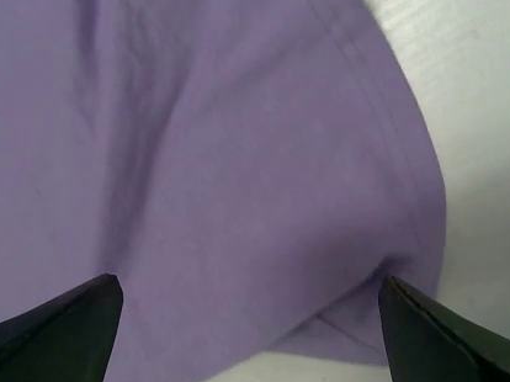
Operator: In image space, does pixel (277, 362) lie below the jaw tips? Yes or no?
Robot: Yes
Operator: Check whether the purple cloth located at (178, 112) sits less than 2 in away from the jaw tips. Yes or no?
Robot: No
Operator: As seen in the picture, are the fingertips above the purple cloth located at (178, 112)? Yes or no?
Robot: No
